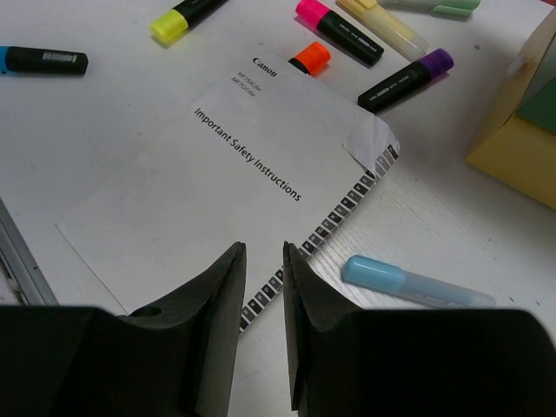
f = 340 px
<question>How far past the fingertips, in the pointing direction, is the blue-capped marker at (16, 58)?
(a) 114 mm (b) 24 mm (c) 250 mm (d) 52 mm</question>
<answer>c</answer>
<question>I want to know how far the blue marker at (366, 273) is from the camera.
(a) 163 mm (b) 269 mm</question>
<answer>b</answer>
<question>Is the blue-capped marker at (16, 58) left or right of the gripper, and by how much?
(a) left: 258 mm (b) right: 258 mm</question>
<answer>a</answer>
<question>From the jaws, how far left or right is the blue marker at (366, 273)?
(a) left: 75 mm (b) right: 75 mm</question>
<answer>b</answer>
